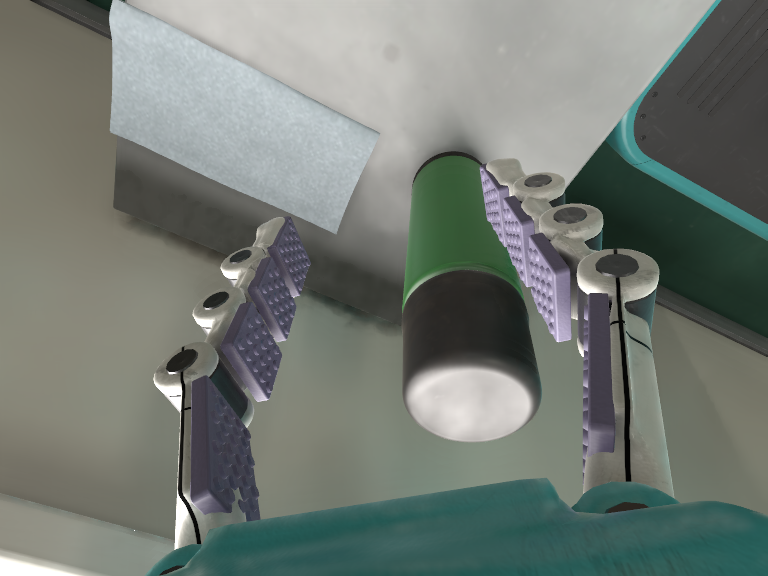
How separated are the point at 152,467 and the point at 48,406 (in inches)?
3.60

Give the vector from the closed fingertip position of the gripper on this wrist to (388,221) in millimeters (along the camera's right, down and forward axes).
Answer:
(3, -52, 295)

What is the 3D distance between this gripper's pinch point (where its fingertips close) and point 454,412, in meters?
0.105

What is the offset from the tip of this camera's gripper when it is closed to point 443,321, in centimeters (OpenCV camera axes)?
(2.7, 3.5, 6.0)

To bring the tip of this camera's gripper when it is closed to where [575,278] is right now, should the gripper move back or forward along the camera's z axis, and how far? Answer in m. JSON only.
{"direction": "back", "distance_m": 0.049}

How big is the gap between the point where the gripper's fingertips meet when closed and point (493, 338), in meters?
0.080

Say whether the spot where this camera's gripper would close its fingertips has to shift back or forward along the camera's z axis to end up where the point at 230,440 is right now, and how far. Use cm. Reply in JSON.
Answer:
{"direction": "back", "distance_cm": 5.8}

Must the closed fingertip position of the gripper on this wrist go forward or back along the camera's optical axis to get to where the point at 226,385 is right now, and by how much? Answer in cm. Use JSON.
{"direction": "back", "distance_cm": 4.5}

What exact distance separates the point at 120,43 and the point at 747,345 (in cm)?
148.4

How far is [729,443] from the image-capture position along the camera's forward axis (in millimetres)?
720

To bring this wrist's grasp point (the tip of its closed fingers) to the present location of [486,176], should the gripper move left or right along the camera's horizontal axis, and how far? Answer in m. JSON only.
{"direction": "right", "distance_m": 0.033}

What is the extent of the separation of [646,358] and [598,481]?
0.087 ft

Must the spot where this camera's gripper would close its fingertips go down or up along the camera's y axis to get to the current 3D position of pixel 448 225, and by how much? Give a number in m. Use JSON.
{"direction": "up", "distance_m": 0.023}

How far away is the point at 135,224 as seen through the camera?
0.491 meters

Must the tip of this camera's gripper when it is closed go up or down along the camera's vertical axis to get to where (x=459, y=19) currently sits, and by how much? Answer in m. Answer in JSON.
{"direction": "up", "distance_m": 0.194}

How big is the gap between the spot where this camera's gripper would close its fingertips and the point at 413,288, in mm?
108

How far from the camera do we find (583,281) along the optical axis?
0.086m

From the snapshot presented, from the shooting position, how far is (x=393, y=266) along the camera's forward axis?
47.8cm

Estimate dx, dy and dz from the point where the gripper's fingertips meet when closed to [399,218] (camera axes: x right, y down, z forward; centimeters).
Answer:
(1.4, -5.5, 29.2)

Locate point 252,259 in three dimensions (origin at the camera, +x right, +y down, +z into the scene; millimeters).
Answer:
(-43, -9, 135)
